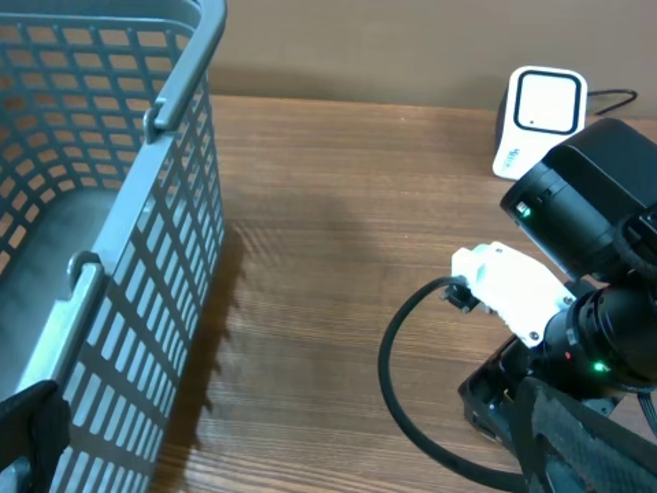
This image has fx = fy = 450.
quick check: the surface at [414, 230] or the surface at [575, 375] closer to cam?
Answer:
surface at [575, 375]
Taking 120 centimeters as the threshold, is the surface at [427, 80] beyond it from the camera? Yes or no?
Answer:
No
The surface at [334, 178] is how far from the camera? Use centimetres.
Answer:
58.8
